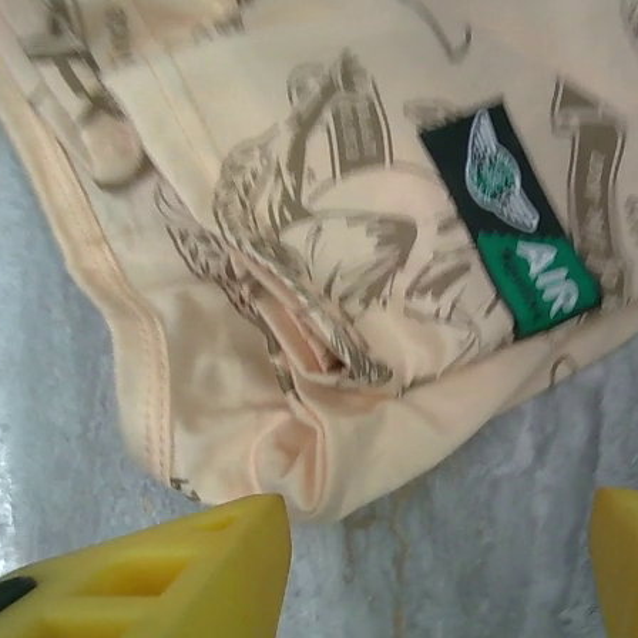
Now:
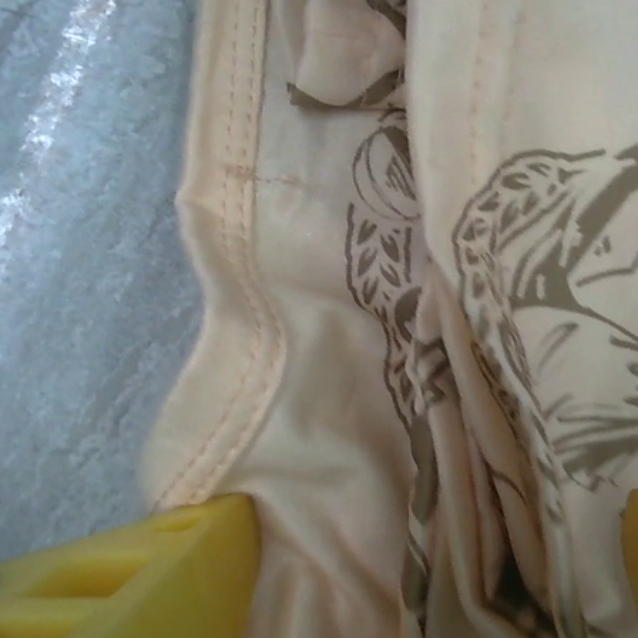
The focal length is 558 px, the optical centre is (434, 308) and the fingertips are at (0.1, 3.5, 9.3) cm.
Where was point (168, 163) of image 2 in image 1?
[54, 258]
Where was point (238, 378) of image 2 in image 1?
[144, 352]
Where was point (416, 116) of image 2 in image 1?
[159, 162]
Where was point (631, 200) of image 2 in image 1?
[309, 141]
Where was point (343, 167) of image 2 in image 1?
[152, 209]
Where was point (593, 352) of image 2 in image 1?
[337, 233]
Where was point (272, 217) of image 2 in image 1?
[127, 254]
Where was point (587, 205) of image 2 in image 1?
[286, 157]
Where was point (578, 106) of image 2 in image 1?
[249, 109]
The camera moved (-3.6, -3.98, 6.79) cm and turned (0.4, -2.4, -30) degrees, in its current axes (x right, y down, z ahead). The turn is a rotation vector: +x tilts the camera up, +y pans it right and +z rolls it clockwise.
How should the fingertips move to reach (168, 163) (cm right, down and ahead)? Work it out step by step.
In image 1: (54, 258)
Lens distortion: small
Corrected for the turn = (54, 258) rotated by (-0.4, 2.4, 30) degrees = (159, 90)
Shift in y = 90 − 163 = -73 px
Pixels from centre = 90 − 308 = -218 px
Depth = (focal length × move down − pixels from centre × move ahead) ÷ shift = (558 × (-3.98) − (-218) × 6.79) ÷ (-73) = (-2220.84 − (-1480.22)) ÷ (-73) = -740.62 ÷ (-73) = 10.1 cm
Right of the camera = (x − centre x) × depth ÷ focal length = (168 − 434) × 10.1 ÷ 558 = -4.8 cm
Down from the camera = (y − centre y) × depth ÷ focal length = (163 − 308) × 10.1 ÷ 558 = -2.6 cm
From the fingertips = (right, down, depth) − fingertips = (-4.8, -2.6, 10.1) − (0.1, 3.5, 9.3) = (-4.9, -6.1, 0.8) cm
Would closing now pinch that exact spot? no
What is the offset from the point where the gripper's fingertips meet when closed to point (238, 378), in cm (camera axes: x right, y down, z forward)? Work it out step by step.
In image 1: (144, 352)
Lens distortion: small
Corrected for the turn = (144, 352) rotated by (-0.4, 2.4, 30) degrees = (188, 213)
Shift in y = 213 − 378 = -165 px
Pixels from centre = 213 − 308 = -95 px
Depth = (focal length × move down − pixels from centre × move ahead) ÷ shift = (558 × (-3.98) − (-95) × 6.79) ÷ (-165) = (-2220.84 − (-645.05)) ÷ (-165) = -1575.79 ÷ (-165) = 9.6 cm
Right of the camera = (x − centre x) × depth ÷ focal length = (238 − 434) × 9.6 ÷ 558 = -3.4 cm
Down from the camera = (y − centre y) × depth ÷ focal length = (378 − 308) × 9.6 ÷ 558 = 1.2 cm
From the fingertips = (right, down, depth) − fingertips = (-3.4, 1.2, 9.6) − (0.1, 3.5, 9.3) = (-3.5, -2.3, 0.3) cm
Would closing now pinch that exact spot? no
